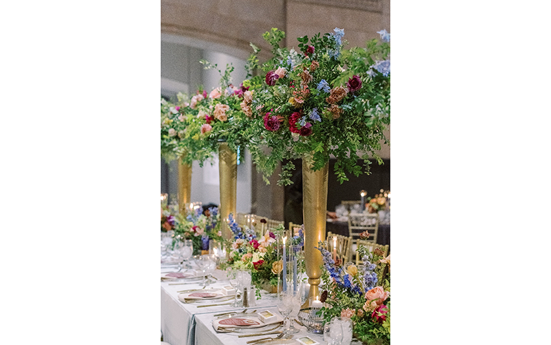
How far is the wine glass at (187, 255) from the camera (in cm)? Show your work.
Endpoints: (187, 239), (186, 267)
True size ≈ 20.8 cm
Size in the image = √((187 − 186)² + (267 − 239)²) = 28 px
Focal length ≈ 460 px
Depth = focal length × true size / size in the image = 460 × 20.8 / 28 = 341.7 cm
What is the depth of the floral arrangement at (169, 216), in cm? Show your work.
Endpoints: (167, 204), (166, 231)
True size ≈ 27.5 cm
Size in the image = √((167 − 166)² + (231 − 204)²) = 27 px
Depth = focal length × true size / size in the image = 460 × 27.5 / 27 = 468.5 cm
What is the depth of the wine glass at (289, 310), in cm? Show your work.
Endpoints: (289, 290), (287, 336)
True size ≈ 18.5 cm
Size in the image = √((289 − 287)² + (336 − 290)²) = 46 px
Depth = focal length × true size / size in the image = 460 × 18.5 / 46 = 185.0 cm
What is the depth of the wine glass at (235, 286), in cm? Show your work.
Endpoints: (231, 267), (236, 306)
True size ≈ 21.0 cm
Size in the image = √((236 − 231)² + (306 − 267)²) = 39 px
Depth = focal length × true size / size in the image = 460 × 21.0 / 39 = 247.7 cm
